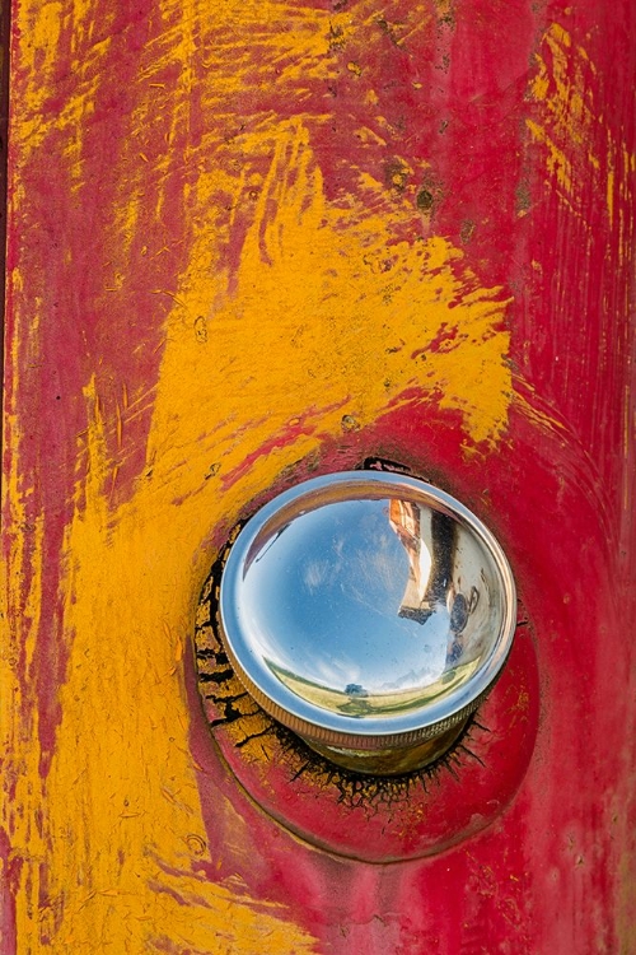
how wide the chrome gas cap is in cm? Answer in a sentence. I'd say 7.8 centimeters.
